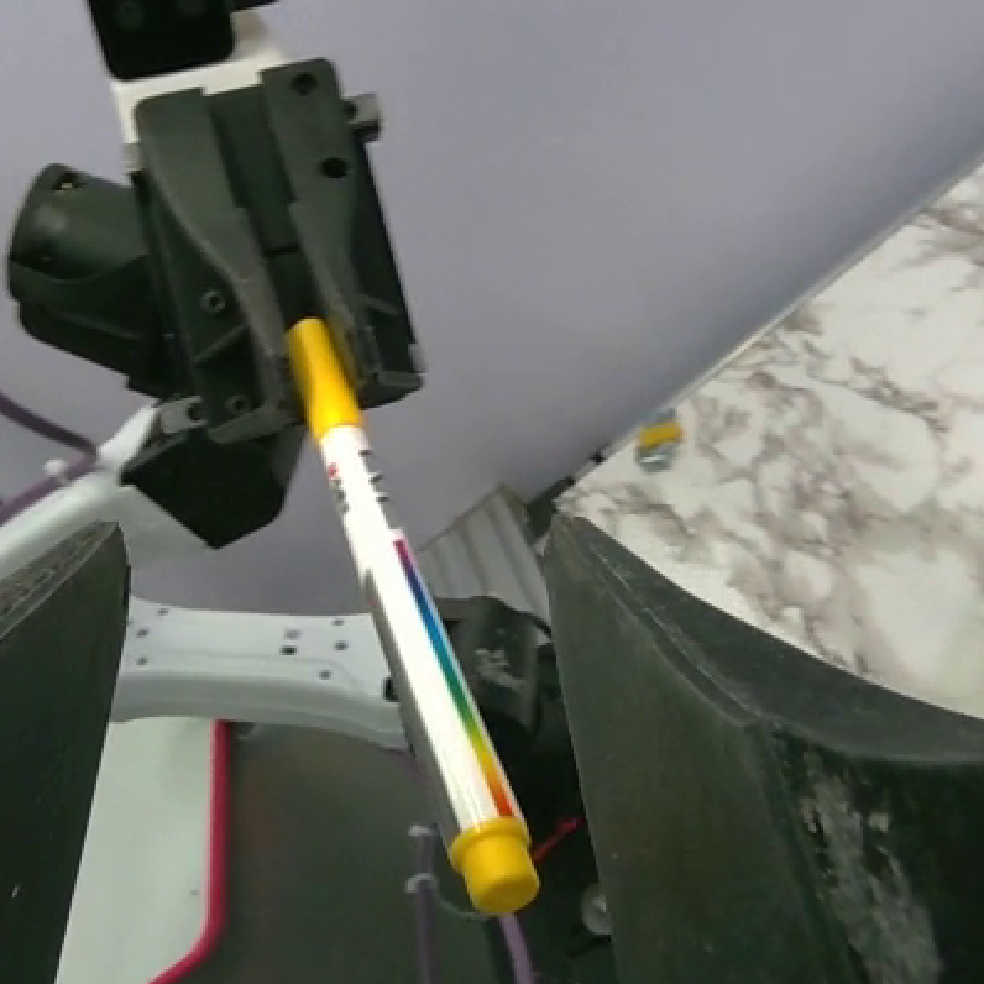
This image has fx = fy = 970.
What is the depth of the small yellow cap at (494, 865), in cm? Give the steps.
Real size ≈ 1.0 cm
Edges: (484, 826), (507, 912)
Apparent size = √((507 − 484)² + (912 − 826)²) = 89 px
Distance from the camera = focal length × real size ÷ apparent size = 970 × 1.0 ÷ 89 = 10.9 cm
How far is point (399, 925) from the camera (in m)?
0.59
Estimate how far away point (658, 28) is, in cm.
67.1
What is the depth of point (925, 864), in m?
0.05
